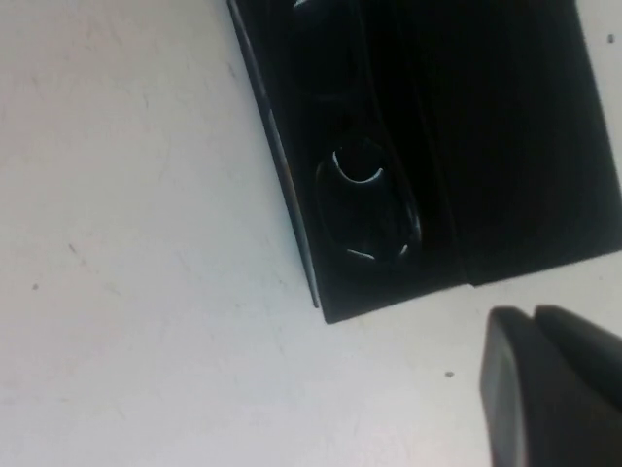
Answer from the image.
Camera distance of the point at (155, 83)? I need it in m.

0.268 metres

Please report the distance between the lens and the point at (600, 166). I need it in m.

0.238 metres

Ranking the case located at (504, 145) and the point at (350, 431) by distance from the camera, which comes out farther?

the point at (350, 431)

